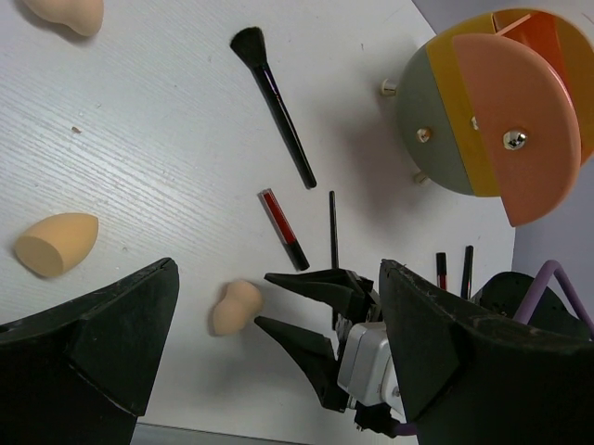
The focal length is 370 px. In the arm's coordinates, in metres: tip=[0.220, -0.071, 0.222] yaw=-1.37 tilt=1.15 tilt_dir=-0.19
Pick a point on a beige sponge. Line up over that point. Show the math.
Beige sponge: at (54, 245)
Spot straight below the gripper: (124, 266)
Error right in the image ≈ -0.057 m
Error up in the image ≈ 0.015 m
Image right, in the arm's axes = (cos(yaw), sin(yaw)) = (cos(-1.37), sin(-1.37)) = (0.199, -0.980)
Image up, in the arm's axes = (-sin(yaw), cos(yaw)) = (0.980, 0.199)
Move = error right · image right + error up · image up = -0.057 · (0.199, -0.980) + 0.015 · (0.980, 0.199) = (0.003, 0.059) m
New position = tip + move = (0.220, -0.071) + (0.003, 0.059) = (0.223, -0.012) m
Distance to move = √(0.003² + 0.059²) = 0.059 m
Lined up before the move (within 0.02 m)? 0.059 ≥ 0.02, so no
